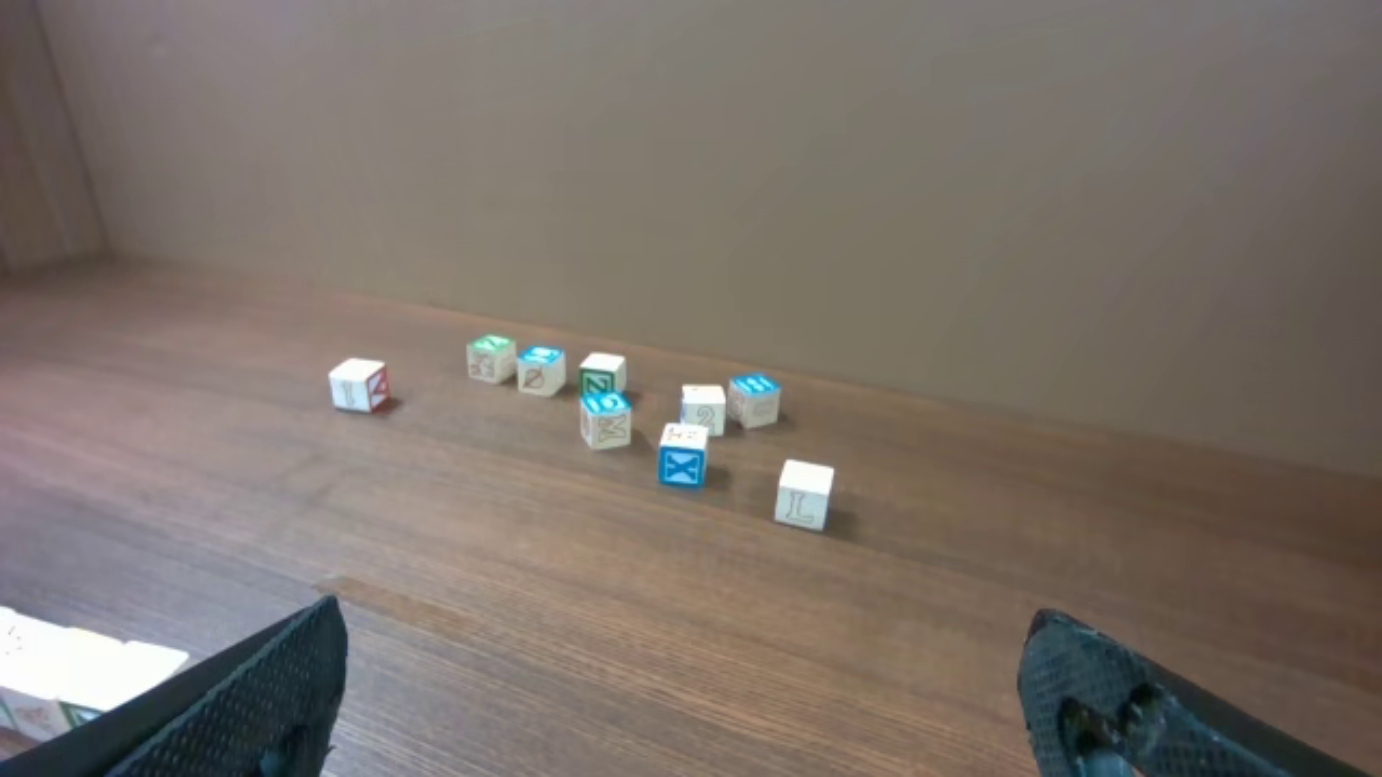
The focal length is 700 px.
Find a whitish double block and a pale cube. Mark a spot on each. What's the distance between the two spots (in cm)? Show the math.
Whitish double block: at (607, 411), depth ≈ 49.2 cm
Pale cube: at (702, 398), depth ≈ 52.3 cm
Offset across the image ≈ 6.8 cm
Depth offset = 52.3 - 49.2 = 3.1 cm
Total distance = √(offset across the image² + depth offset²) = √(6.8² + 3.1²) = 7.5 cm
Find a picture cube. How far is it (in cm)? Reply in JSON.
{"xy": [361, 374], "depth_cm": 52.8}
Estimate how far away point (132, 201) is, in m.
0.846
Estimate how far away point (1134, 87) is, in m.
0.476
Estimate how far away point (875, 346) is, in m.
0.610
